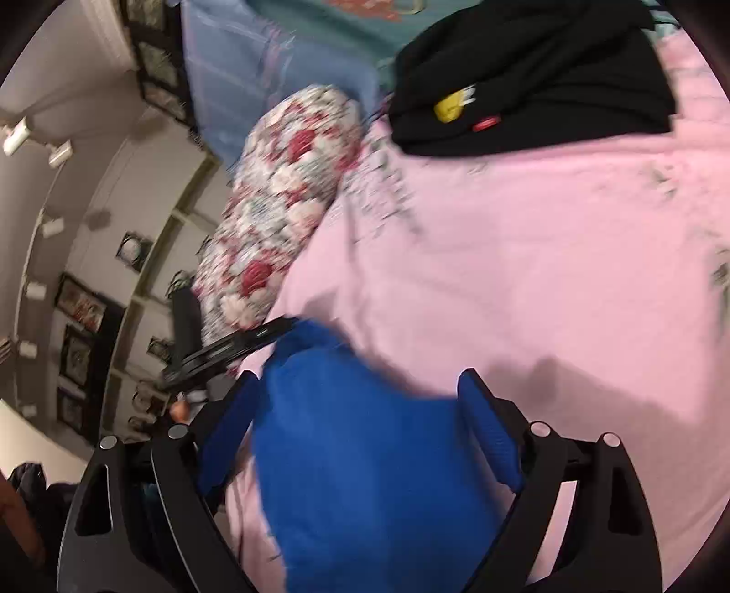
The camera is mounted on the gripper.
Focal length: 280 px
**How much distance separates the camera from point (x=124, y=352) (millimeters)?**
The camera sees point (x=124, y=352) at a depth of 1823 millimeters.

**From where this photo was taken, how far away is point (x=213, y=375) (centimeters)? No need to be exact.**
The distance between the lens and point (x=213, y=375) is 28 centimeters.

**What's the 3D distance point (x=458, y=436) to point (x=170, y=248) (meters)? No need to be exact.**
Point (x=458, y=436) and point (x=170, y=248) sit about 2.52 meters from each other.

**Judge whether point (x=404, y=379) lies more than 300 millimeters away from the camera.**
No.

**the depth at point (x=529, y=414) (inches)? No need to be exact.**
Point (x=529, y=414) appears at a camera distance of 5 inches.

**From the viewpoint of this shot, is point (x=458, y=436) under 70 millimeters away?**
No.

